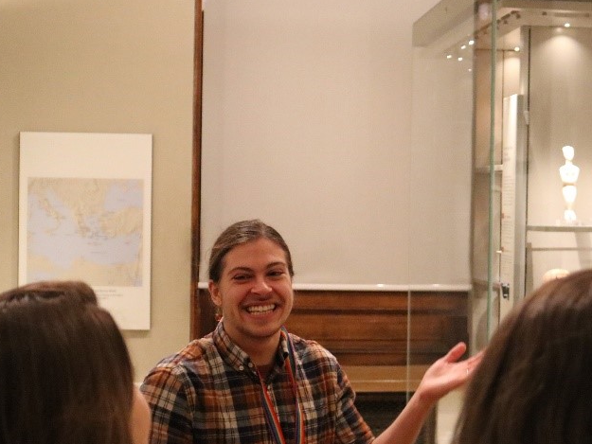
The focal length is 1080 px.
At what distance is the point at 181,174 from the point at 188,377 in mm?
3757

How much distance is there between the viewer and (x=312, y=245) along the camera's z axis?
7625 mm

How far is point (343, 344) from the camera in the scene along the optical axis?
7456 millimetres

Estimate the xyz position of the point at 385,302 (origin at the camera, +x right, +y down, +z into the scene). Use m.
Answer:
(0.62, 0.56, 7.49)

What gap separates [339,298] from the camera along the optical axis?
24.6 feet

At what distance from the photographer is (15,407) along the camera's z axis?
1.32 meters

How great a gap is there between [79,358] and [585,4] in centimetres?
353

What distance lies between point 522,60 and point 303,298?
3439 millimetres

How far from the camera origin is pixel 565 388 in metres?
1.07

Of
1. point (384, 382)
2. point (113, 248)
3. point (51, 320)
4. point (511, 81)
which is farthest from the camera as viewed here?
point (384, 382)

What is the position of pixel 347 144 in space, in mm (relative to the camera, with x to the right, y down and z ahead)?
(363, -550, 7649)

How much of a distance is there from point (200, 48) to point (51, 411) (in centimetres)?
533

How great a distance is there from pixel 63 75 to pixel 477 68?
8.82 ft

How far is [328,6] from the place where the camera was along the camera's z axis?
7.63 m

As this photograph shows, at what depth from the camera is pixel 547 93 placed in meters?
4.45

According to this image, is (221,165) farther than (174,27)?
Yes

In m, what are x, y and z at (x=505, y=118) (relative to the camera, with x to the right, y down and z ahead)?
(0.85, -0.42, 4.36)

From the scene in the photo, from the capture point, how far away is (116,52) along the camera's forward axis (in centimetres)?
620

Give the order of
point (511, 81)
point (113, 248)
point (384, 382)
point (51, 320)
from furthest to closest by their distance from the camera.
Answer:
point (384, 382)
point (113, 248)
point (511, 81)
point (51, 320)

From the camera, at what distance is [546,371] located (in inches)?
42.5

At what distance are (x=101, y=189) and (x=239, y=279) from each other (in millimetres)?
3629

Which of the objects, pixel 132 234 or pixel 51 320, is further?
pixel 132 234

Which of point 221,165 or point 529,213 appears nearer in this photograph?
point 529,213
